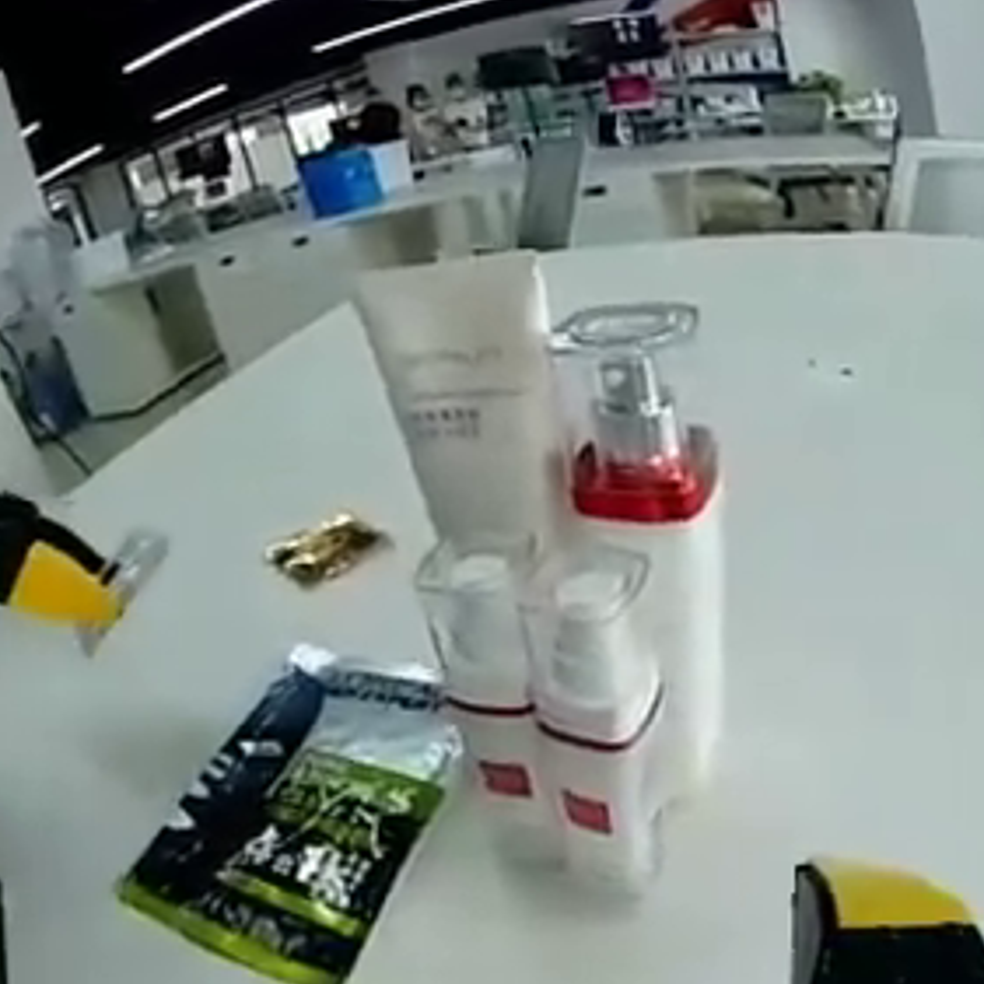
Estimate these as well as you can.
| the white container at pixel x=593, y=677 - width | 31 mm |
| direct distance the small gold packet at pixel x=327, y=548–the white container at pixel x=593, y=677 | 313 mm |
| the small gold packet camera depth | 463 mm |
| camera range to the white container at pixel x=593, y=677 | 166 mm |
